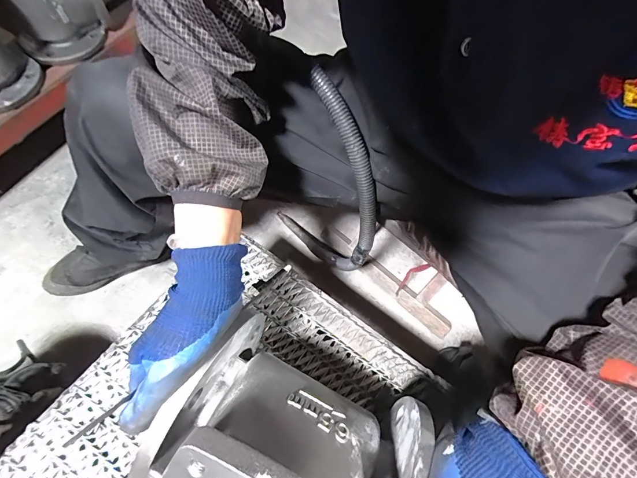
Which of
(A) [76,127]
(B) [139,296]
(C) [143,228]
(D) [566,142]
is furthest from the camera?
(B) [139,296]

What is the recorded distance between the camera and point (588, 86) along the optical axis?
155mm

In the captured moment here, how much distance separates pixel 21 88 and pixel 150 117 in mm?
680

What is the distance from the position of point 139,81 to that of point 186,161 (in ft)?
0.227

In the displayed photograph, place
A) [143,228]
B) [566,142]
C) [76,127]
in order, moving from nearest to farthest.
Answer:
1. [566,142]
2. [76,127]
3. [143,228]

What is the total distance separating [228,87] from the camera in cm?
25.2

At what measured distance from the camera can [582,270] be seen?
289mm

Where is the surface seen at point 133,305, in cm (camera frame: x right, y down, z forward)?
(-36.6, 13.2, 64.6)

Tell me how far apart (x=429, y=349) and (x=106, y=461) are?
562 millimetres

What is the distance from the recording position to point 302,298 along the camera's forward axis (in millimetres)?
460

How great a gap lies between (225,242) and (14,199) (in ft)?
2.509

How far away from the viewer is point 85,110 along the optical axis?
0.290m

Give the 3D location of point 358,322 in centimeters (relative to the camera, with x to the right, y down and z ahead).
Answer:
(5.5, 11.5, 45.0)

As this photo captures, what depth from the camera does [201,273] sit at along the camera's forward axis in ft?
0.794

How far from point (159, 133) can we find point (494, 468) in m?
0.309

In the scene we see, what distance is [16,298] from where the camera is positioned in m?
0.618

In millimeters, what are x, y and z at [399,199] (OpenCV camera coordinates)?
(97, -47, 391)

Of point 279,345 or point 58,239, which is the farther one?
point 58,239

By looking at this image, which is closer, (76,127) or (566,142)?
(566,142)

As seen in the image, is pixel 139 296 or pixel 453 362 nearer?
pixel 453 362

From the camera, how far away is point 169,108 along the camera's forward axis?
24.8 cm

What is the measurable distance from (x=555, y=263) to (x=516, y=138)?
0.170 metres

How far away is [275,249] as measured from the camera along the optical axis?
0.700 m
